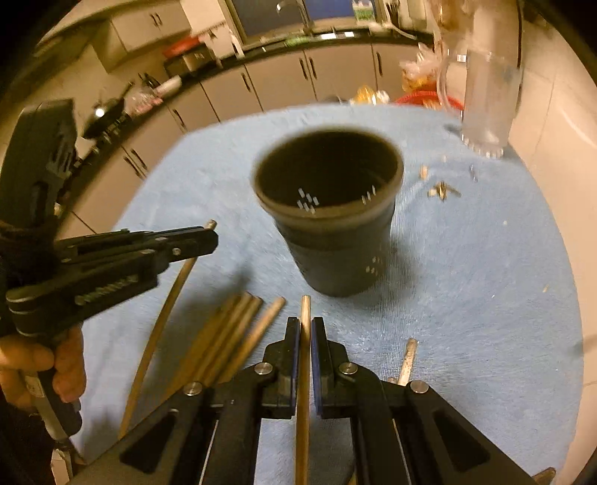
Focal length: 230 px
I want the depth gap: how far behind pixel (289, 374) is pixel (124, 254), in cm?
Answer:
Roughly 3cm.
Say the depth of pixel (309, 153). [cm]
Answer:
Roughly 13cm.
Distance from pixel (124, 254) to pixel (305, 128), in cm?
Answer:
Roughly 31cm.
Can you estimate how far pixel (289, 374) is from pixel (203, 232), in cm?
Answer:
Roughly 12cm.
